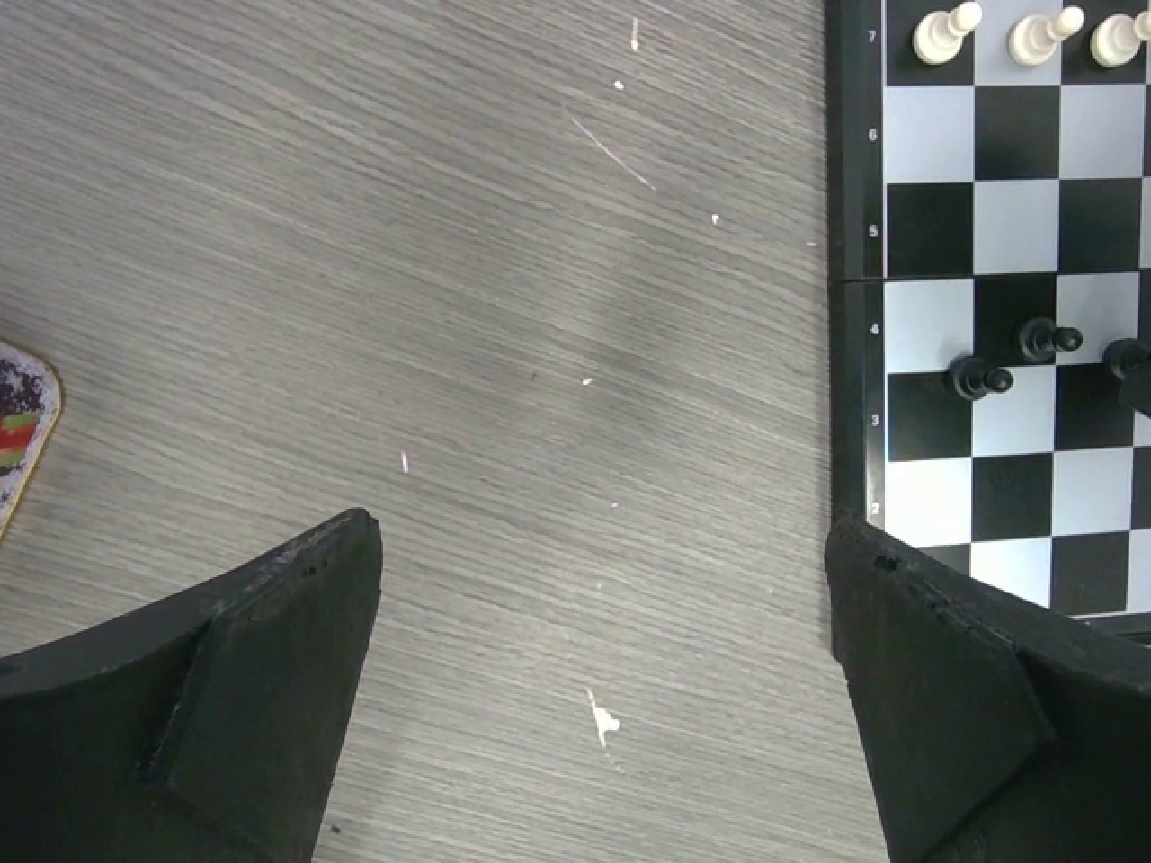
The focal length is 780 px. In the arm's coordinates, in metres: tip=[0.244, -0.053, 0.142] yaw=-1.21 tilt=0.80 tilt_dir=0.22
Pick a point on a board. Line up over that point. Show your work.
Board: pixel (1137, 198)
Going straight down, the gripper lands at: (558, 458)
Gap right in the image ≈ 0.203 m
Gap up in the image ≈ 0.091 m
Image right, in the arm's axes = (cos(yaw), sin(yaw)) = (cos(-1.21), sin(-1.21)) = (0.353, -0.936)
Image up, in the arm's axes = (-sin(yaw), cos(yaw)) = (0.936, 0.353)
Move = gap right * image right + gap up * image up = 0.203 * (0.353, -0.936) + 0.091 * (0.936, 0.353) = (0.157, -0.158) m
Target = tip + move = (0.244, -0.053) + (0.157, -0.158) = (0.401, -0.211) m
Length of the move = sqrt(0.157^2 + (-0.158)^2) = 0.223 m
Lined up before moving (within 0.02 m)? 0.223 >= 0.02, so no
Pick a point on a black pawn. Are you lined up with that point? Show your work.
Black pawn: pixel (977, 378)
Going straight down, the gripper lands at: (558, 458)
Gap right in the image ≈ 0.143 m
Gap up in the image ≈ 0.028 m
Image right, in the arm's axes = (cos(yaw), sin(yaw)) = (cos(-1.21), sin(-1.21)) = (0.353, -0.936)
Image up, in the arm's axes = (-sin(yaw), cos(yaw)) = (0.936, 0.353)
Move = gap right * image right + gap up * image up = 0.143 * (0.353, -0.936) + 0.028 * (0.936, 0.353) = (0.077, -0.124) m
Target = tip + move = (0.244, -0.053) + (0.077, -0.124) = (0.321, -0.177) m
Length of the move = sqrt(0.077^2 + (-0.124)^2) = 0.146 m
Lined up (within 0.02 m)? 0.146 >= 0.02, so no
